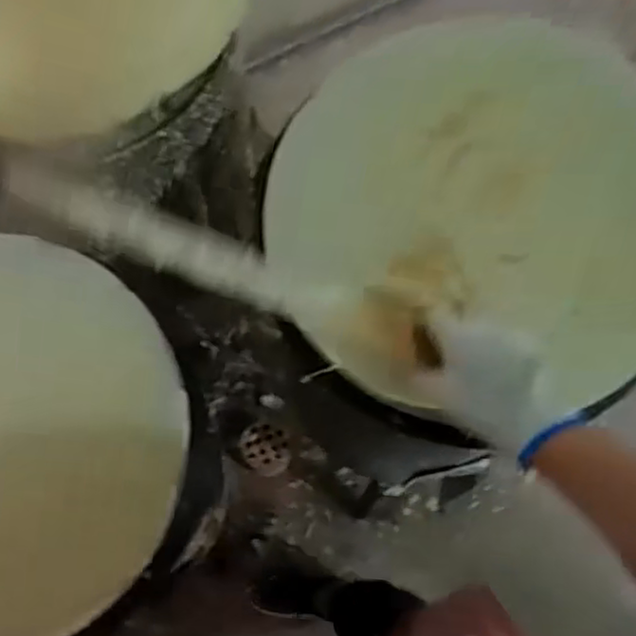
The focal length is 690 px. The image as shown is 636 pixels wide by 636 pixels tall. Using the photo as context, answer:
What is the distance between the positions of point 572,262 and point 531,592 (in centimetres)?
88.0

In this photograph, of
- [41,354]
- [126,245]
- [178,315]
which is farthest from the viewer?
[178,315]

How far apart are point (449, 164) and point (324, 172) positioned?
115 mm

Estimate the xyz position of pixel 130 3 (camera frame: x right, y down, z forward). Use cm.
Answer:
(-17.9, -28.5, 70.5)

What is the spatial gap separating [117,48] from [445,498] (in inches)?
41.99

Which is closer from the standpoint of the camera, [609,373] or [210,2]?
[609,373]

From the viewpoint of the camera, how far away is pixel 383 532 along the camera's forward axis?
51.59 inches

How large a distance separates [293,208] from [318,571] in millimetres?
803

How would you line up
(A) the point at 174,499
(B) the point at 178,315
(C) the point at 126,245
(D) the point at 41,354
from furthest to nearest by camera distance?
(B) the point at 178,315 → (D) the point at 41,354 → (A) the point at 174,499 → (C) the point at 126,245

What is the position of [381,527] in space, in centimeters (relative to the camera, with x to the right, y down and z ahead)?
(12.3, 41.6, 131.1)

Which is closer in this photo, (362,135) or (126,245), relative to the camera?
(126,245)

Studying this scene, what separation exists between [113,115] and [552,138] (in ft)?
1.338

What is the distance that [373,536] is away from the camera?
1317mm

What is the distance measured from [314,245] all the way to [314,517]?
79.3 cm

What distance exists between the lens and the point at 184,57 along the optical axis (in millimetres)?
727

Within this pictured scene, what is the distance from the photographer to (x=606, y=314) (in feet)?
2.113

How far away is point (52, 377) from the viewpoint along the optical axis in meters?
0.657

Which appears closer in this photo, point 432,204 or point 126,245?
point 126,245

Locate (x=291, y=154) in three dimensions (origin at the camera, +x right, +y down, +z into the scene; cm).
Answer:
(-2.8, -14.7, 70.3)

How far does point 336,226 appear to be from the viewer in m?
0.688

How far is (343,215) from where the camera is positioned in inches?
27.10

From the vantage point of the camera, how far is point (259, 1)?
198.1 cm

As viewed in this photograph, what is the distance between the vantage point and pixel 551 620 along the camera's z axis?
124.7cm
